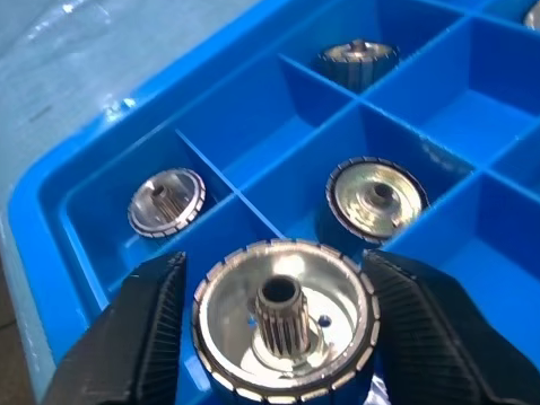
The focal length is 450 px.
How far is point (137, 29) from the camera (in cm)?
34.6
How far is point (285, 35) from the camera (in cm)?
19.3
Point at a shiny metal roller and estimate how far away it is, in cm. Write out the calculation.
Position in the image: (286, 319)
Edges: (192, 332), (373, 347)
Apparent span = sqrt((373 - 192)**2 + (347 - 332)**2) = 182 px
Real span ~ 3.7 cm
Depth = focal length * real span / apparent span = 450 * 3.7 / 182 = 9.1 cm
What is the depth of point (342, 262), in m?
0.096
